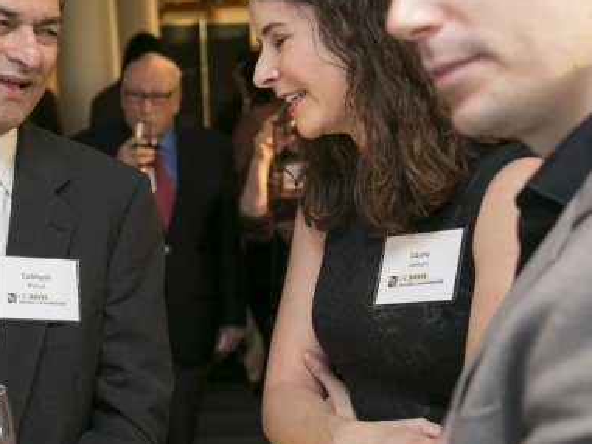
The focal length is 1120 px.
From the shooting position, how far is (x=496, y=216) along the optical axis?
5.63 ft

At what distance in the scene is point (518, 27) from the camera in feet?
3.20

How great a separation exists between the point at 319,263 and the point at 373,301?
7.3 inches

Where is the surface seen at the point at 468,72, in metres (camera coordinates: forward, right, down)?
(1.01, 0.15, -0.13)

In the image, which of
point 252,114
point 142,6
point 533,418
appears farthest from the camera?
point 142,6

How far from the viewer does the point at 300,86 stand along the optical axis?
188 centimetres

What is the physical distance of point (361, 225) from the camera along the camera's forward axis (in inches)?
75.7

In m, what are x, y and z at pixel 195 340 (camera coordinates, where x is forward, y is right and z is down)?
(4.22, -0.38, 0.44)

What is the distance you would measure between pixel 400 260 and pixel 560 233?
0.87 metres

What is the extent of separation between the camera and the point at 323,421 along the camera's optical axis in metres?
1.81

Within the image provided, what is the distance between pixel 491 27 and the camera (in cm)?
98

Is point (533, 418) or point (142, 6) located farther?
point (142, 6)

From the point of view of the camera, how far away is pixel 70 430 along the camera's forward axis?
1906 mm

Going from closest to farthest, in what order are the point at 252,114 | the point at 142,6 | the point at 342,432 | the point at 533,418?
the point at 533,418
the point at 342,432
the point at 252,114
the point at 142,6

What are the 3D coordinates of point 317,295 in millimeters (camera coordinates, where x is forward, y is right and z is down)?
(1932, 36, 125)

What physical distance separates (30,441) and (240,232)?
2.72 meters

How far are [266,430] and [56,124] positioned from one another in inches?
137

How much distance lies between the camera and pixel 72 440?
6.27 feet

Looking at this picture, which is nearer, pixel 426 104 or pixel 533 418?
pixel 533 418

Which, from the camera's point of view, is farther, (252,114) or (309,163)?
(252,114)

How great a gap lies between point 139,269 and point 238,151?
11.8ft

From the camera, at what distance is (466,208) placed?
1.81m

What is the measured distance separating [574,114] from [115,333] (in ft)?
3.83
